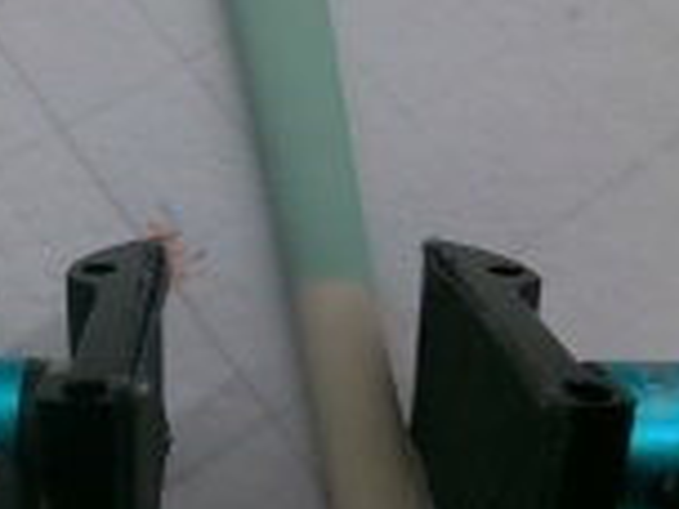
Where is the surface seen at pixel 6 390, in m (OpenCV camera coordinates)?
(-0.027, 0.011, 0.077)

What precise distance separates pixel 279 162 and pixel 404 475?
4.3 centimetres

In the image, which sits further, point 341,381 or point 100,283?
point 341,381

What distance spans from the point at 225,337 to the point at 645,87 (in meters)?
0.069

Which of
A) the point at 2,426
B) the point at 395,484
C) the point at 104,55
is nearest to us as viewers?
the point at 2,426

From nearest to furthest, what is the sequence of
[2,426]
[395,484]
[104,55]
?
[2,426], [395,484], [104,55]

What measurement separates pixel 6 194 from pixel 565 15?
8.3cm

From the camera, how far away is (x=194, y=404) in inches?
4.41

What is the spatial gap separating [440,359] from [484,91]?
0.056m

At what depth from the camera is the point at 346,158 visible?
12.8 centimetres

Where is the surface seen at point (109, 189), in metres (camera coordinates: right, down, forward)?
(-0.030, -0.008, 0.123)

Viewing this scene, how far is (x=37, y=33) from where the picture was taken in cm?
13.3

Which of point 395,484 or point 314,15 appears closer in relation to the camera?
point 395,484

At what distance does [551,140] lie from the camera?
13.5 cm

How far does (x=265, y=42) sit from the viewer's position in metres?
0.134

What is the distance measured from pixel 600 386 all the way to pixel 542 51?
78 mm

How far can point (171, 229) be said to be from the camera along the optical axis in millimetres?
122

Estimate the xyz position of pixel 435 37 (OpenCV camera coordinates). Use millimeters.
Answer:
(13, -30, 140)

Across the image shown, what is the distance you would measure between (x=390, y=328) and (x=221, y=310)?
0.021 m

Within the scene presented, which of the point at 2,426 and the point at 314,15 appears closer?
the point at 2,426

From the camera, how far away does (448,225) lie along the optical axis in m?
0.127

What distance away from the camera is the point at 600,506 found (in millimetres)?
73

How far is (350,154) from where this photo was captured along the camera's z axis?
0.421 feet
